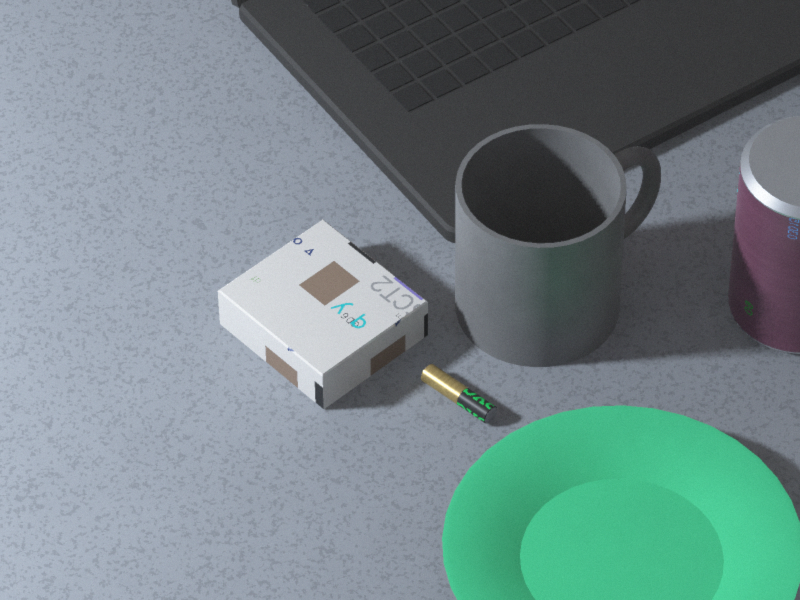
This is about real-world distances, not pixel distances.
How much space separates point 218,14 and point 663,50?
0.26 meters

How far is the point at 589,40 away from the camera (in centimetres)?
199.5

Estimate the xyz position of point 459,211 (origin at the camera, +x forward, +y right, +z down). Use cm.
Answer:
(180.5, 3.0, -4.5)

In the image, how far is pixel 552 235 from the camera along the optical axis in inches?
74.63

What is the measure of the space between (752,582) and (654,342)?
0.17 metres

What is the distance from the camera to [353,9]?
2.01 m

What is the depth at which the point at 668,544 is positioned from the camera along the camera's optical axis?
1765 millimetres

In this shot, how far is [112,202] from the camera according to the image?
193.0 centimetres

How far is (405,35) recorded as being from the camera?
2.00 metres

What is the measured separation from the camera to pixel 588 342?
184.6cm

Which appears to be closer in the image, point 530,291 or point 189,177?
point 530,291

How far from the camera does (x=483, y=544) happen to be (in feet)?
5.76

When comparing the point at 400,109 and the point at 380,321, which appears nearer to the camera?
the point at 380,321

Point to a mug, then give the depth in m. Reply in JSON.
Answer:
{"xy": [544, 204], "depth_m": 1.879}

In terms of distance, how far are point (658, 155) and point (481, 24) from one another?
0.13m

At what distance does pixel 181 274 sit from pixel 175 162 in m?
0.08

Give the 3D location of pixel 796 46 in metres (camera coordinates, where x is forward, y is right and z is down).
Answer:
(1.990, 0.223, -0.142)
